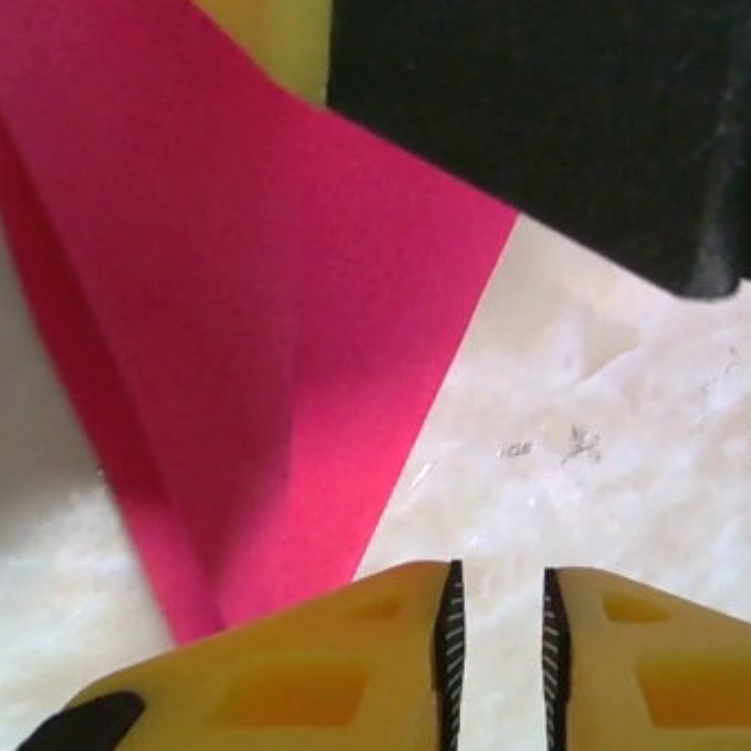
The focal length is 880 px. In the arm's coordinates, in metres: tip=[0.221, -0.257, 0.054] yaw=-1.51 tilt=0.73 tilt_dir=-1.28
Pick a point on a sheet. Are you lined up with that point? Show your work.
Sheet: pixel (245, 303)
Spot straight below the gripper: (313, 462)
Offset right in the image ≈ -0.008 m
Offset up in the image ≈ 0.026 m
Image right, in the arm's axes = (cos(yaw), sin(yaw)) = (cos(-1.51), sin(-1.51)) = (0.061, -0.998)
Image up, in the arm's axes = (-sin(yaw), cos(yaw)) = (0.998, 0.061)
Move = offset right · image right + offset up · image up = -0.008 · (0.061, -0.998) + 0.026 · (0.998, 0.061) = (0.025, 0.010) m
New position = tip + move = (0.221, -0.257) + (0.025, 0.010) = (0.246, -0.247) m
Distance to move = √(0.025² + 0.010²) = 0.027 m
Lined up (within 0.02 m)? 0.027 ≥ 0.02, so no
